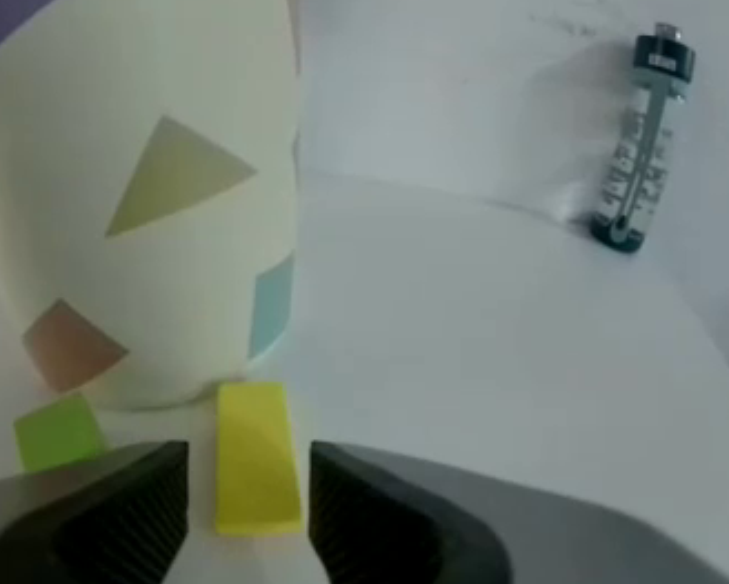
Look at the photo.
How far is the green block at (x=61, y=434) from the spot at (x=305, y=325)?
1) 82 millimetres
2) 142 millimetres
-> 2
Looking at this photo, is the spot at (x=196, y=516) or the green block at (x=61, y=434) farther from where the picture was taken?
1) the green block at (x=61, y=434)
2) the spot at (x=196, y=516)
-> 2
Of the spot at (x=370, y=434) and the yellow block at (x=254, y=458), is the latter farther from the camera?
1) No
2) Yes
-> 1
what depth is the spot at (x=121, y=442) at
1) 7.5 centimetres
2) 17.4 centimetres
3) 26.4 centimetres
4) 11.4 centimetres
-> 4
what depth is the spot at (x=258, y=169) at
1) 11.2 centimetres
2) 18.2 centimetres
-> 1
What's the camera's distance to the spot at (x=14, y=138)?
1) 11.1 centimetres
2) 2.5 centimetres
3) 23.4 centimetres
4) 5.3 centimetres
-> 4
